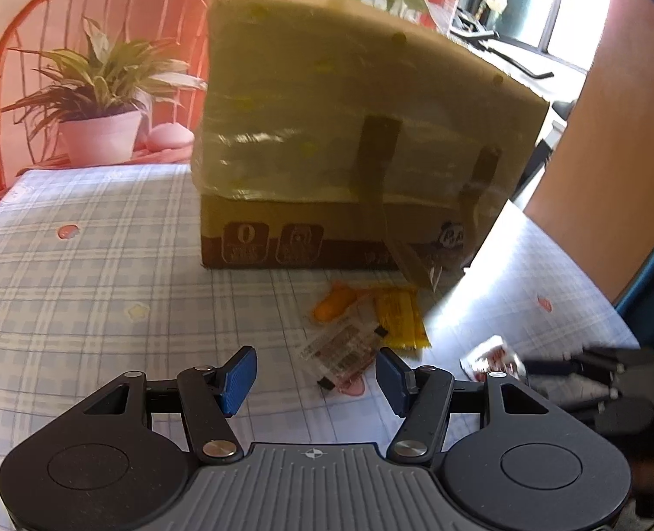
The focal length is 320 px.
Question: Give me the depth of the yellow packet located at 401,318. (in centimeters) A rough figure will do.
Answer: 27 centimeters

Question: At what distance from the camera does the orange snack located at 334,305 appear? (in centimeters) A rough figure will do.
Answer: 27 centimeters

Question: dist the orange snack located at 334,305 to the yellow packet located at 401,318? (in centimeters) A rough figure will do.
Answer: 6 centimeters

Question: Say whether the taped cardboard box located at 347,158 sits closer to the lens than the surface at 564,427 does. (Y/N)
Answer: N

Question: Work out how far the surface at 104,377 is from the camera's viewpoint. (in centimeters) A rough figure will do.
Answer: 17 centimeters

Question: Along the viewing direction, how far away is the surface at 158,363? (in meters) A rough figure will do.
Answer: 0.20 meters

